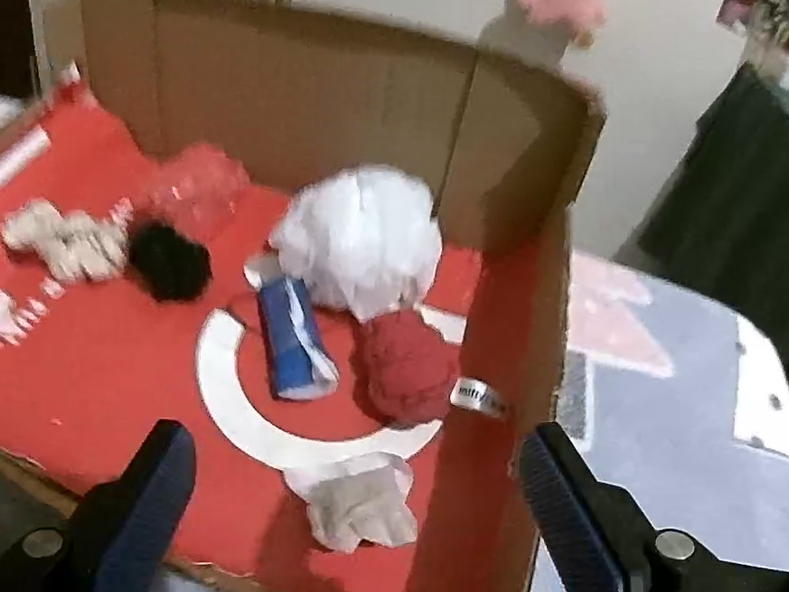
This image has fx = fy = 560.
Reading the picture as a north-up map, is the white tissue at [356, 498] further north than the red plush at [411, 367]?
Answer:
No.
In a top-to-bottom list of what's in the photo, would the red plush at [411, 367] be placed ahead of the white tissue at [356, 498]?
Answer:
Yes.
